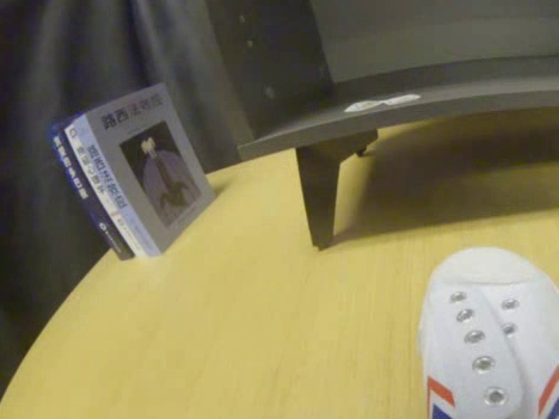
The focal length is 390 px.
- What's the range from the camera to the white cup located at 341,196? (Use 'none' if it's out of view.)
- none
- Range to the shoe cabinet located at 434,34? (Use 'none' if it's out of view.)
- 47.9 cm.
- From the camera, how far is the point at 342,65?
- 53.1 cm.
- How far is the point at 208,349 away from the point at 300,208?
- 23.5 cm.
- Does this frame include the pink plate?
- Nope.
- Find the desk. Give the pixel, then the depth in centimetres. (Use 'none' if it's out of view.)
- 207,380, 28.4 cm
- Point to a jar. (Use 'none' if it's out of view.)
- none
